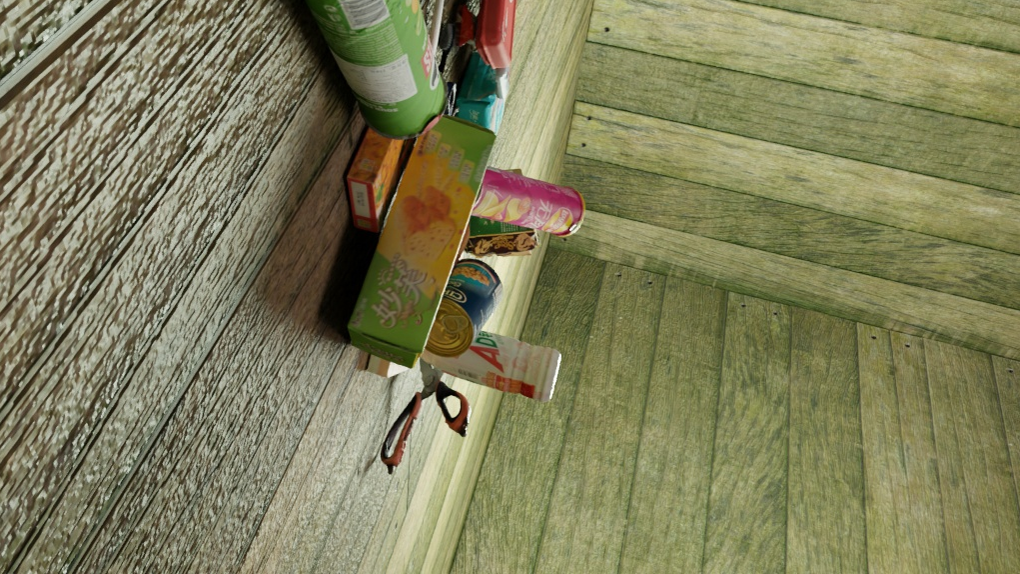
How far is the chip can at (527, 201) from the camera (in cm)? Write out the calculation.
Edges: (478, 191), (584, 215)
Real size parallel to the image plane ≈ 14.5 cm
Size in the image = √((584 - 478)² + (215 - 191)²) = 109 px
Focal length ≈ 920 px
Depth = focal length · real size / size in the image = 920 · 14.5 / 109 = 122.4 cm
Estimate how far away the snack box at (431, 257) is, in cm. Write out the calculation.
Edges: (463, 121), (378, 358)
Real size parallel to the image plane ≈ 23.3 cm
Size in the image = √((463 - 378)² + (358 - 121)²) = 252 px
Depth = focal length · real size / size in the image = 920 · 23.3 / 252 = 85.1 cm
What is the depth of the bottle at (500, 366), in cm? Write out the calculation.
Edges: (424, 351), (554, 385)
Real size parallel to the image plane ≈ 16.9 cm
Size in the image = √((554 - 424)² + (385 - 351)²) = 134 px
Depth = focal length · real size / size in the image = 920 · 16.9 / 134 = 116.0 cm
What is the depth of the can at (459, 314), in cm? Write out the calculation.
Edges: (478, 259), (444, 356)
Real size parallel to the image plane ≈ 11.9 cm
Size in the image = √((478 - 444)² + (356 - 259)²) = 103 px
Depth = focal length · real size / size in the image = 920 · 11.9 / 103 = 106.3 cm
